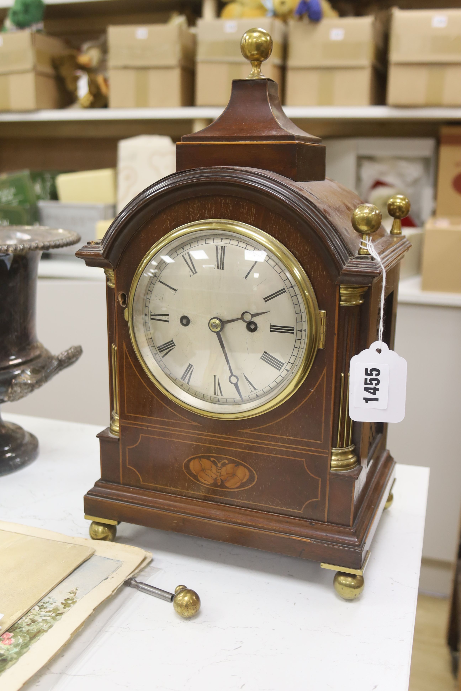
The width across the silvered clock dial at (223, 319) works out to 13.6 cm.
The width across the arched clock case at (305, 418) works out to 19.1 cm.
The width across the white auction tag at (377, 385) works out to 3.7 cm.
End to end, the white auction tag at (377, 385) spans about 5.3 cm.
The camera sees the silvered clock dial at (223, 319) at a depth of 64.9 cm.
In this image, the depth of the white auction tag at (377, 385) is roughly 62.9 cm.
